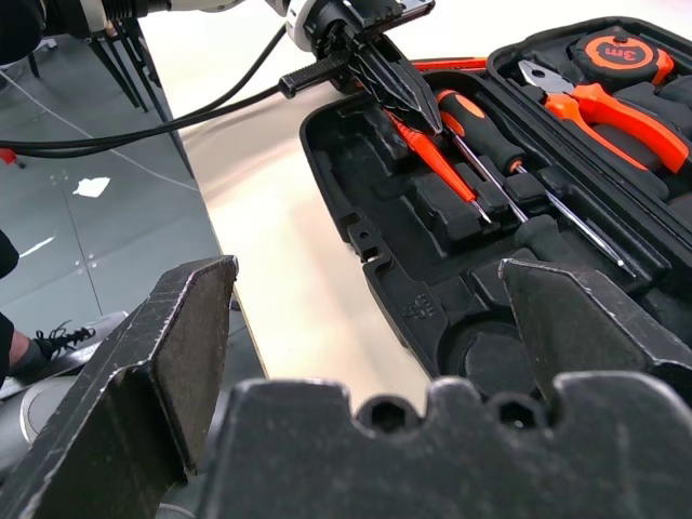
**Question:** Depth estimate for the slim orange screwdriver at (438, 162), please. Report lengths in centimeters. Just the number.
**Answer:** 26.7

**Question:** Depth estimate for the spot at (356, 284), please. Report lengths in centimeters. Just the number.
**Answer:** 24.6

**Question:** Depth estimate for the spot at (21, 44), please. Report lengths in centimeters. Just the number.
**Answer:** 23.6

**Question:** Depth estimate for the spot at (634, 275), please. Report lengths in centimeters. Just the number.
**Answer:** 21.1

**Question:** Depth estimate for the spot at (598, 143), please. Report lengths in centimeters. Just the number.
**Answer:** 25.7

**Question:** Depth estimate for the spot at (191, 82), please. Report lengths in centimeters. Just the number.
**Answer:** 39.9

